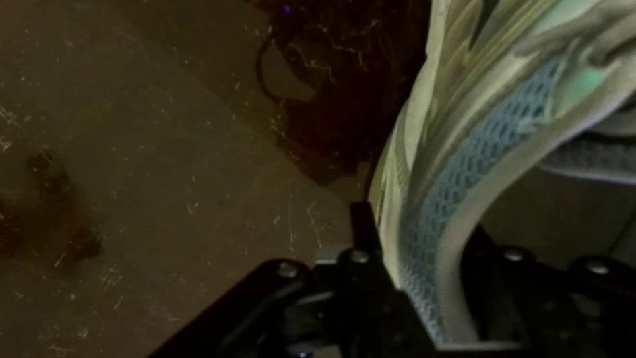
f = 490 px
(1) I want to know how far the surface at <251, 21> is from the camera. [cm] Roughly is fine. Write numbers in words.
Solution: Nineteen centimetres.
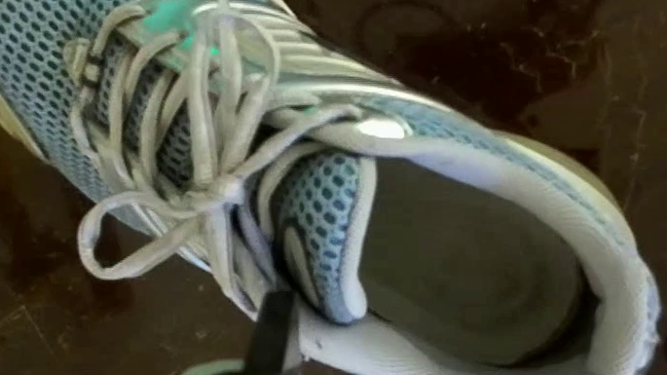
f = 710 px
(2) I want to know how far the surface at <327, 156> is from the camera. [cm] Roughly is fine. Write numbers in words.
Solution: Seventeen centimetres.
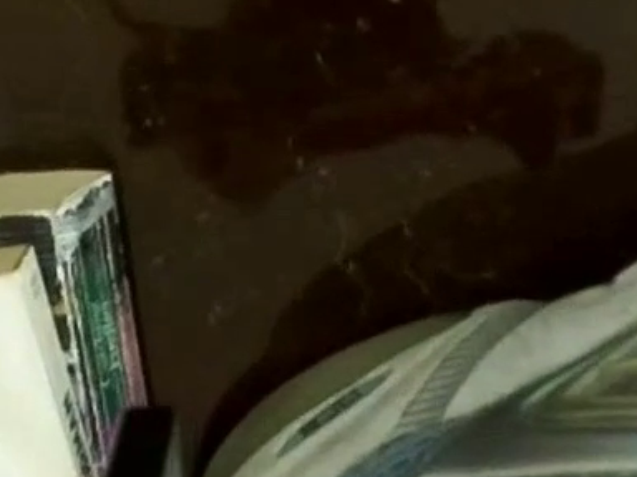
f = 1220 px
(3) I want to know how far the surface at <483, 216> is from the camera. [cm] Roughly is fine. Write numbers in words.
Solution: Twenty-four centimetres.
